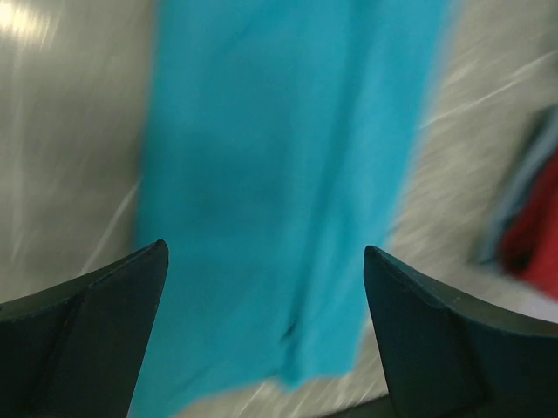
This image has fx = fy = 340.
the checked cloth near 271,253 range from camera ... not in the image
the blurred teal cloth near 279,174 vs the point at 345,306 closest ... the blurred teal cloth near 279,174
